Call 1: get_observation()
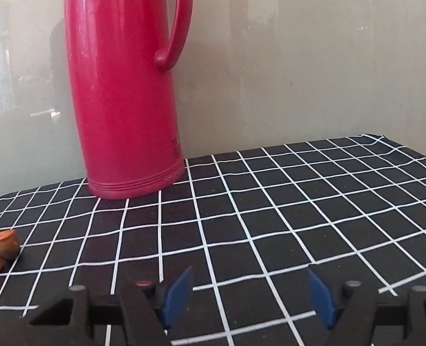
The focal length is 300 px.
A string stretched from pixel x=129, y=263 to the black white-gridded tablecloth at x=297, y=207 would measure 0.167 m.
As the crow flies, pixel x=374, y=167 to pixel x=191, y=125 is 0.268 m.
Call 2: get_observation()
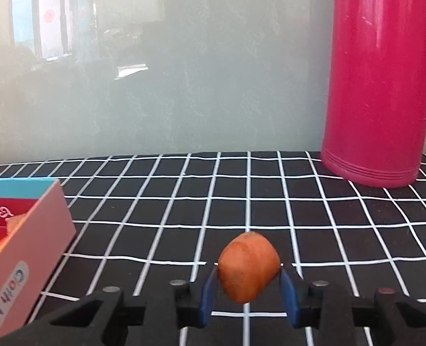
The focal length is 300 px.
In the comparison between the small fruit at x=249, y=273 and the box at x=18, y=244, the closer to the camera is the small fruit.
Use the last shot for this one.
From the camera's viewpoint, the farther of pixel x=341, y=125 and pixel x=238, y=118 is pixel x=238, y=118.
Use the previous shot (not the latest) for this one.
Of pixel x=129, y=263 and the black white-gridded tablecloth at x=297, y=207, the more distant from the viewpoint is the black white-gridded tablecloth at x=297, y=207.
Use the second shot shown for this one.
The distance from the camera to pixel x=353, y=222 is 0.251 m.
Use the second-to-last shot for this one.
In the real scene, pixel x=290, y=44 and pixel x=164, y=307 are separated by 0.443 m, point to point.
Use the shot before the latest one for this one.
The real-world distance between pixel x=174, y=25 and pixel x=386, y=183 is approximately 0.296 m.
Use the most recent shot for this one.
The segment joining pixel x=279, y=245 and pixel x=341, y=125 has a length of 0.168 m.
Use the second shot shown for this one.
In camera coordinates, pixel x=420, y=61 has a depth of 0.245 m.
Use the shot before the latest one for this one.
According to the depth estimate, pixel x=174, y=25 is 0.292 m from the camera.
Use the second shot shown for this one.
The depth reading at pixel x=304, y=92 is 0.392 m.
